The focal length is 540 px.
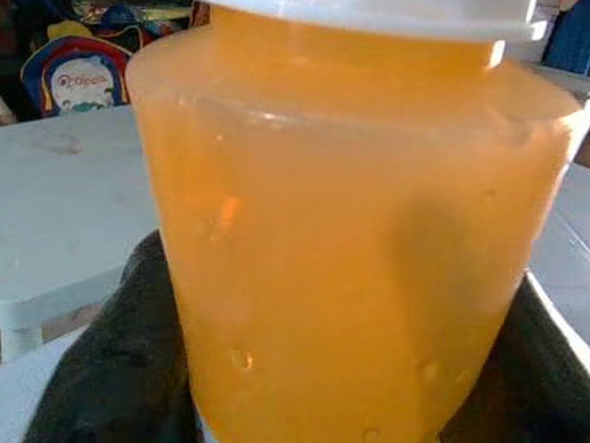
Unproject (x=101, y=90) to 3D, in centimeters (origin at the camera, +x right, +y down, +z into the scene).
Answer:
(-46.0, -31.1, 126.1)

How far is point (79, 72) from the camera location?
4.118 feet

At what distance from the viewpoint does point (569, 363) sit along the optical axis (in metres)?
0.06

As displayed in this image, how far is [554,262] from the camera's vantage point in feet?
1.21

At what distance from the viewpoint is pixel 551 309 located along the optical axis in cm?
6.3

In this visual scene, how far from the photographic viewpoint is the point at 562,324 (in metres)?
0.06

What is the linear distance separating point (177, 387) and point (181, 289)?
0.01 metres

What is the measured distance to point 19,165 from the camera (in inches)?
35.09

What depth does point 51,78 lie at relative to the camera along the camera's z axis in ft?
4.09

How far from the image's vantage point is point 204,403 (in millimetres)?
60

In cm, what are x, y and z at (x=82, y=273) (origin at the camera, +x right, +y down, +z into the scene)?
(-26.9, 6.6, 67.6)

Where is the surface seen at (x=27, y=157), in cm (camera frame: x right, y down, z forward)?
(-46.3, -11.1, 91.6)

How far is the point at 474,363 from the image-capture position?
2.38 inches
